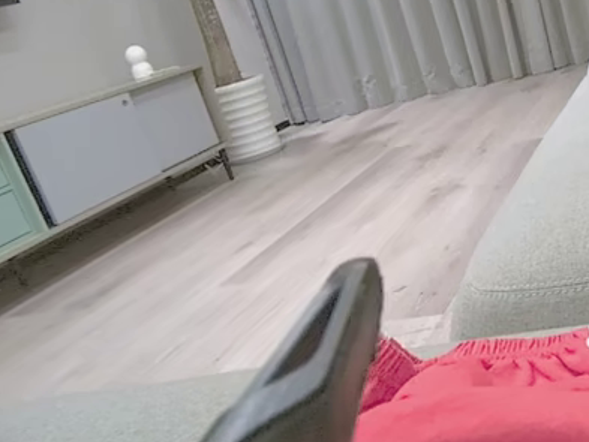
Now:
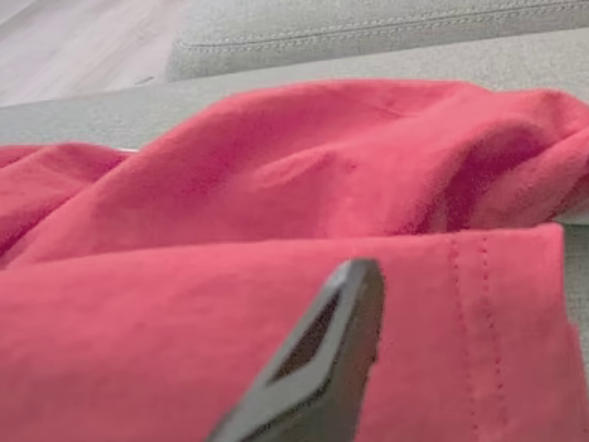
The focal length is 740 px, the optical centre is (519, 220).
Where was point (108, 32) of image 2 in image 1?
[367, 243]
